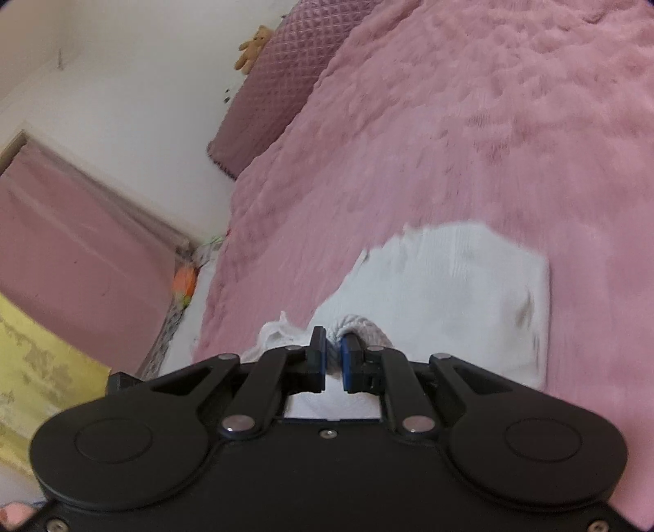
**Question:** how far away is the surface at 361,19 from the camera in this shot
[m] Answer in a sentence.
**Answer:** Relative to the camera, the surface at 361,19 sits at a depth of 0.941 meters.

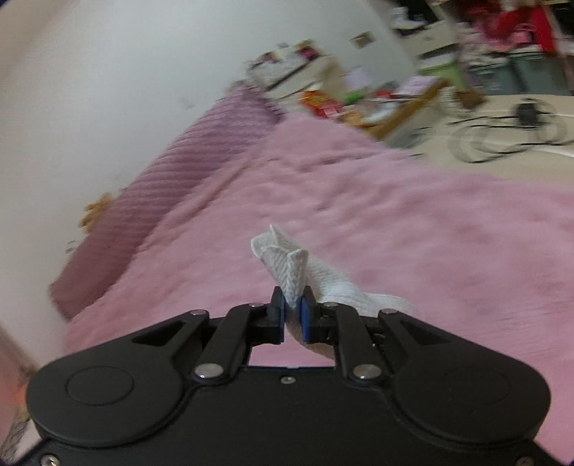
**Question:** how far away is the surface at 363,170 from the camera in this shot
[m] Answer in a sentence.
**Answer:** Relative to the camera, the surface at 363,170 sits at a depth of 0.552 meters.

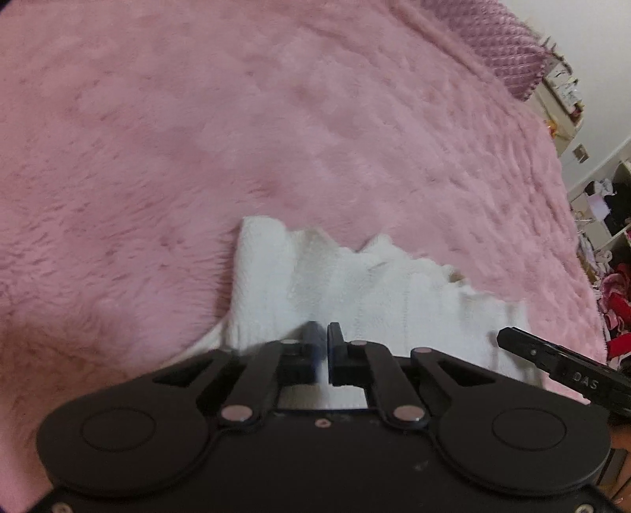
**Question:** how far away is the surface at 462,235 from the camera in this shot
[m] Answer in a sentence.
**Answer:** Relative to the camera, the surface at 462,235 sits at a depth of 0.309 meters.

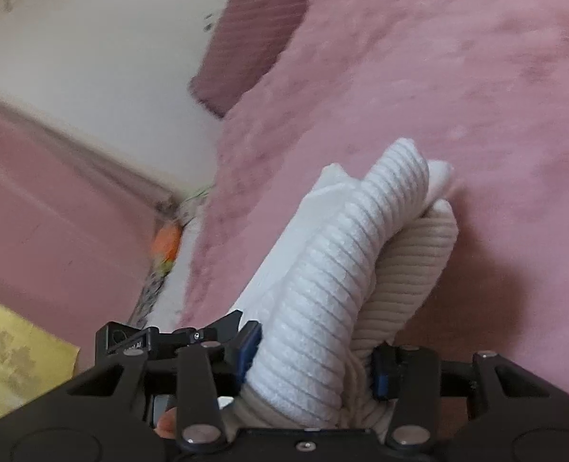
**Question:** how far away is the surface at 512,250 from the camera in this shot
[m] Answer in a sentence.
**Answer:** Relative to the camera, the surface at 512,250 sits at a depth of 0.182 meters.

